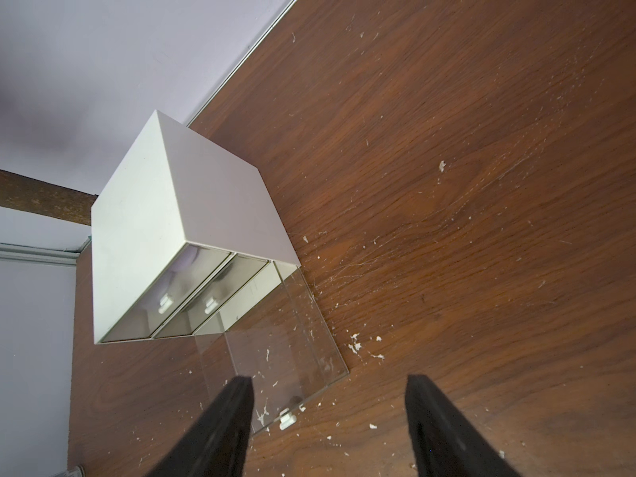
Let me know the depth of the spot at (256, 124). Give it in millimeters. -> Roughly 433mm from the viewpoint.
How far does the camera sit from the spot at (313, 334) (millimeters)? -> 295mm from the camera.
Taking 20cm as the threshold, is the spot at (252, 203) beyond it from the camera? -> yes
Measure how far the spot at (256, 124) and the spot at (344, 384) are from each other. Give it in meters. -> Estimated: 0.373m.
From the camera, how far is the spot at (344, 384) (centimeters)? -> Roughly 26.7cm from the viewpoint.
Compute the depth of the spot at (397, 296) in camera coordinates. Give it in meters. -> About 0.256m.
